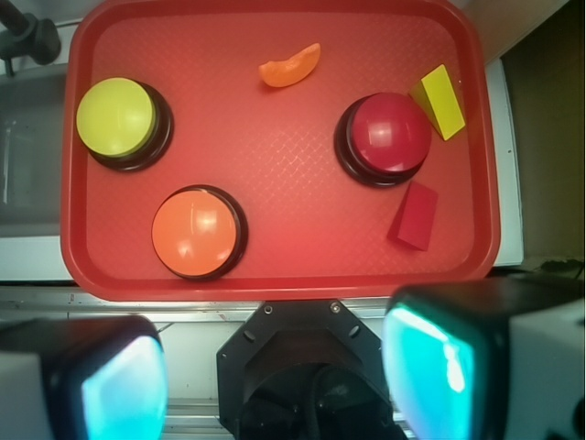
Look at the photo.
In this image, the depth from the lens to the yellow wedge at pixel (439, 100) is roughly 0.278 metres.
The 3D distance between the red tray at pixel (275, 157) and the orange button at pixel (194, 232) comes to 0.106 metres.
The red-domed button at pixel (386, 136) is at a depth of 0.258 metres.
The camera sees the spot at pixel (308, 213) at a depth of 0.289 metres.
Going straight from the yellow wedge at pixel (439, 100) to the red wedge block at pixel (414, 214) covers 0.112 metres.
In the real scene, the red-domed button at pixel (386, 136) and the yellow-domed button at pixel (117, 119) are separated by 0.234 metres, point to point.
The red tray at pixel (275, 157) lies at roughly 0.291 metres from the camera.
